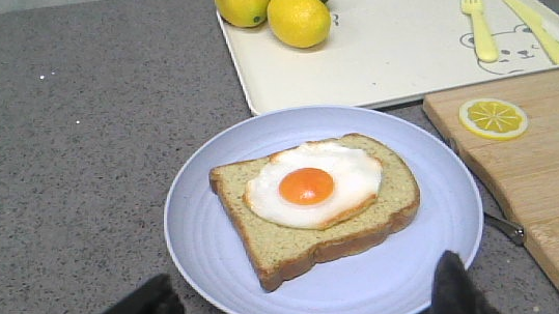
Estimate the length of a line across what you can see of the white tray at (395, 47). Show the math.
Actual size ≈ 37.8 cm
Edges: (238, 72), (545, 6)
Apparent size = √((545 - 238)² + (72 - 6)²) = 314 px
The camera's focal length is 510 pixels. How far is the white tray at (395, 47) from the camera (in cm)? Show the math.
Distance from the camera = focal length · actual size / apparent size = 510 · 37.8 / 314 = 61.4 cm
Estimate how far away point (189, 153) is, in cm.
45.4
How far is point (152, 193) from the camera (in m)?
0.42
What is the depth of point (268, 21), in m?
0.61
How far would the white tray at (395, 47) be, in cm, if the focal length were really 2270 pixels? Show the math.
Distance from the camera = focal length · actual size / apparent size = 2270 · 37.8 / 314 = 273.3 cm
